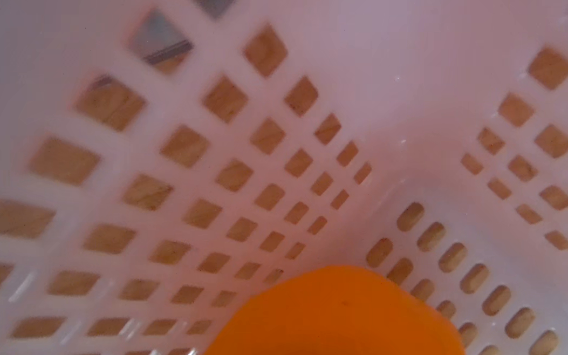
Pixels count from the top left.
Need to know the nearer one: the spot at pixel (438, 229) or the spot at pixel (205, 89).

the spot at pixel (205, 89)

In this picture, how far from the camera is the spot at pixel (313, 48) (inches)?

2.6 inches

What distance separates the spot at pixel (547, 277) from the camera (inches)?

4.0 inches

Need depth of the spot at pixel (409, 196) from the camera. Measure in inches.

4.9 inches

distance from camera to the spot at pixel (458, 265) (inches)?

4.5 inches

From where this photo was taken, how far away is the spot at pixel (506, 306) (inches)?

4.2 inches

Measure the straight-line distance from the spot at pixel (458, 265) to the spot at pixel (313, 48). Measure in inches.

3.5 inches

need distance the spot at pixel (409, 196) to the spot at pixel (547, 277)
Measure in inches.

2.0 inches

